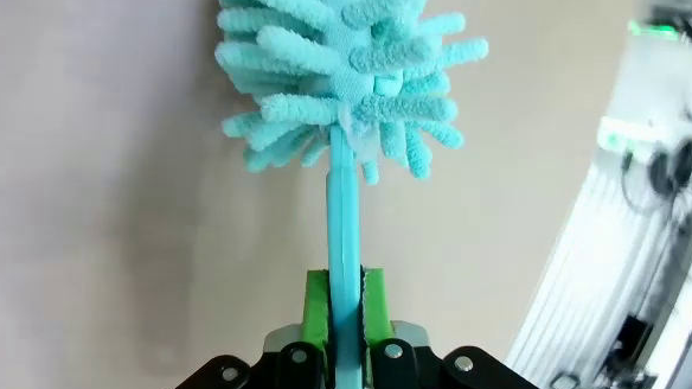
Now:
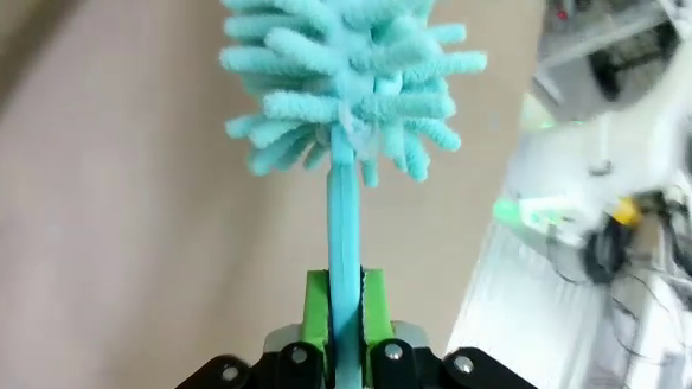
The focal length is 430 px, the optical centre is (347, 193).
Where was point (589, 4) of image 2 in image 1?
out of view
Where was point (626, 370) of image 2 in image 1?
[675, 294]
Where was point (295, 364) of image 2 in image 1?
on the gripper
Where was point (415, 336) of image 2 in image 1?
on the gripper
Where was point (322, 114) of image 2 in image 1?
moved
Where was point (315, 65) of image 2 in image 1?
moved
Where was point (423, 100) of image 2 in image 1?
moved
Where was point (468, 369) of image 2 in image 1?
on the gripper
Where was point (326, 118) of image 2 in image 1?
moved
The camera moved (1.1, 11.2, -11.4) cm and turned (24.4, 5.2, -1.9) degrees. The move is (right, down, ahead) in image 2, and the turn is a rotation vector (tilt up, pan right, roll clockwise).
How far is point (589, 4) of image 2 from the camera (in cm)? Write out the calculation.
In image 1: out of view, so can't triangulate
Depth ≈ 200.5 cm
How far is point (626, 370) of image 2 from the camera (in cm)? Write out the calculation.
In image 1: (675, 294)
Lens distortion: too large to triangulate
Depth ≈ 62.3 cm
